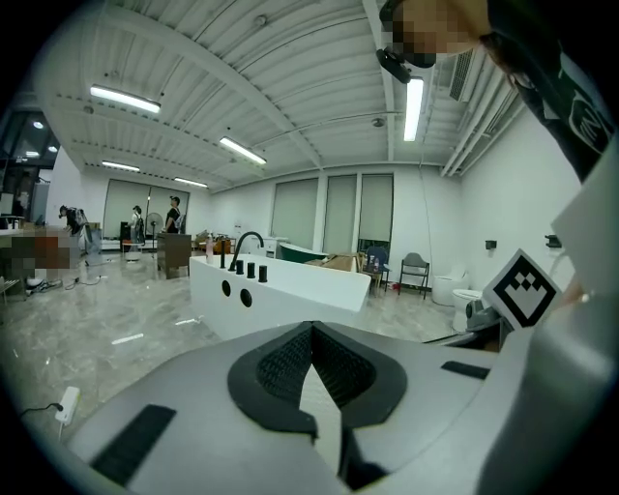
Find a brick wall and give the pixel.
No brick wall visible

Locate the bathtub with one point.
(289, 290)

